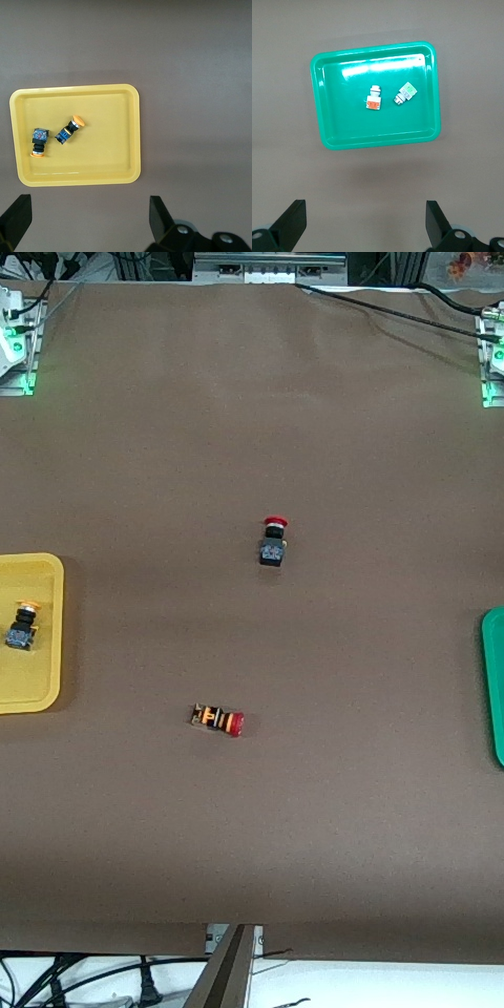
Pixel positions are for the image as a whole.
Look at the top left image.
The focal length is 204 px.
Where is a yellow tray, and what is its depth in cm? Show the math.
Pixel: (110, 136)
Edges: (13, 138), (139, 133)
Span in the image = sqrt((139 - 13)^2 + (138 - 133)^2) = 126 px
Real span: about 33.2 cm
Depth = focal length * real span / span in the image = 204 * 33.2 / 126 = 53.8 cm
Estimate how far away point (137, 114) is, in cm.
52.3
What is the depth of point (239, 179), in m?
0.568
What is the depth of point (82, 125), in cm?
52.4
